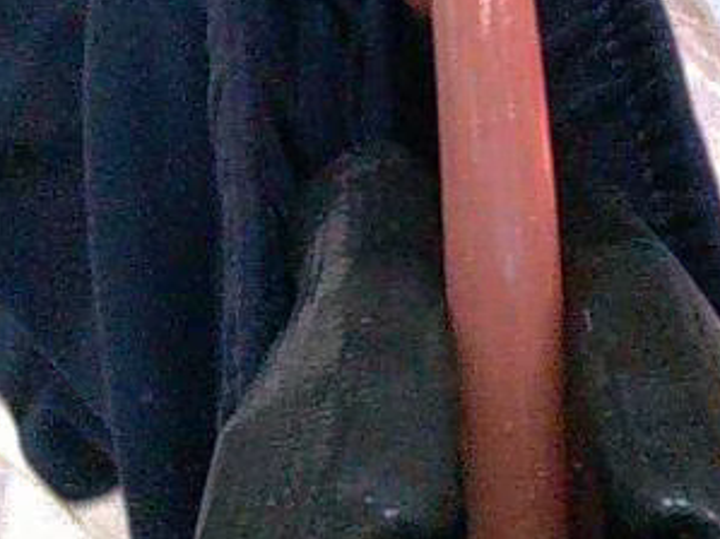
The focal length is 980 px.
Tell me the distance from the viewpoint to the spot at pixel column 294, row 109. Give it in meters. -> 0.104
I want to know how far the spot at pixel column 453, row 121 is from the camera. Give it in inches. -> 2.7
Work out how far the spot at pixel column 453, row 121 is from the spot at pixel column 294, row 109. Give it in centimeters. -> 3.7
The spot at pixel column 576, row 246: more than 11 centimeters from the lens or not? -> no
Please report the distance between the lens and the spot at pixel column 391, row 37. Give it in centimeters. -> 10.4
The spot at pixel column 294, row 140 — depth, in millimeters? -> 102
